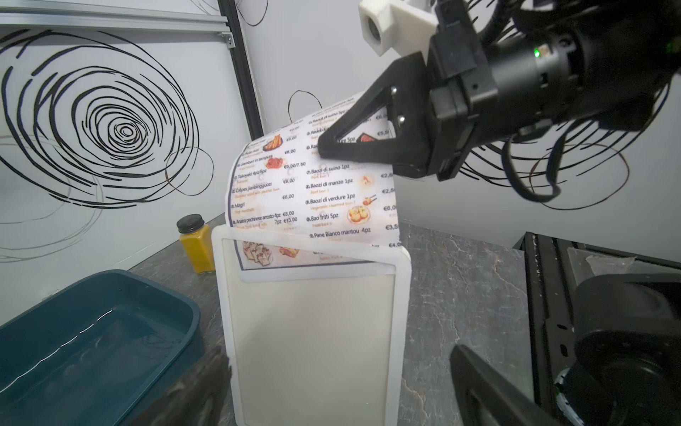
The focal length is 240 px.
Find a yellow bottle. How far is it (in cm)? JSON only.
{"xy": [195, 231], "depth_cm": 43.2}
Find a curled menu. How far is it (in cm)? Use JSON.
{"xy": [296, 192], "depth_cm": 18.2}
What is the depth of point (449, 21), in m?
0.124
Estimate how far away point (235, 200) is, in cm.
19.9
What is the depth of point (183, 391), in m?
0.068
